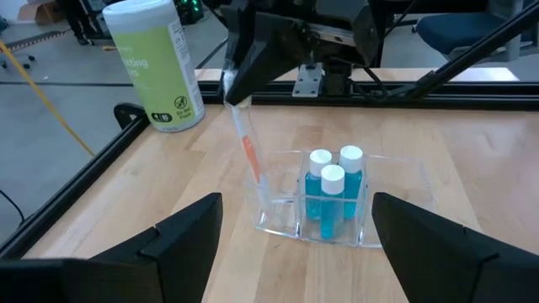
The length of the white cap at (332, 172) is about 2.8 cm.
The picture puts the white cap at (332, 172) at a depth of 25.7 cm.
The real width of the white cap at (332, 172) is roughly 2.0 cm.
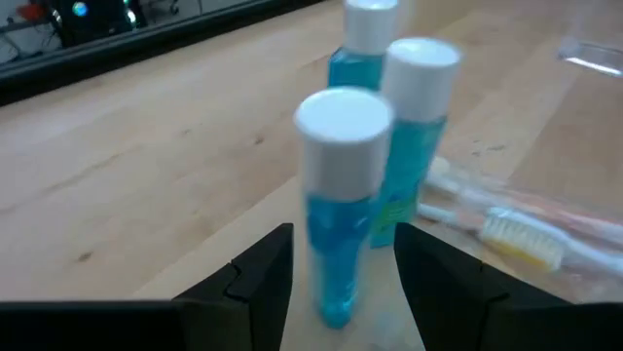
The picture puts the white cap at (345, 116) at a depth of 6.8 cm.
